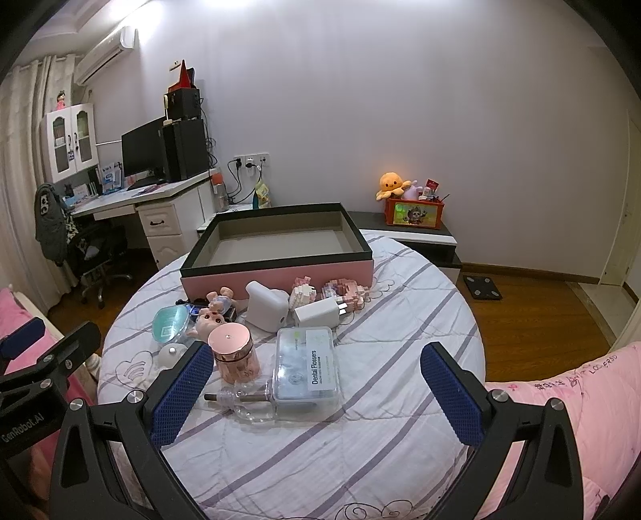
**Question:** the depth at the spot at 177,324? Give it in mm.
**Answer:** Around 262 millimeters.

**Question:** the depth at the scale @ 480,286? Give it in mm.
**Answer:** Around 1437 millimeters.

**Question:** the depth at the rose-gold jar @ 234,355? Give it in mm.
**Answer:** Around 213 millimeters.

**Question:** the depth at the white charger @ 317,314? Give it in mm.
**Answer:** Around 276 millimeters.

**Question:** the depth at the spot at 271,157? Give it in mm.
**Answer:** Around 1416 millimeters.

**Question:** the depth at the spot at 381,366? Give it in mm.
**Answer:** Around 245 millimeters.

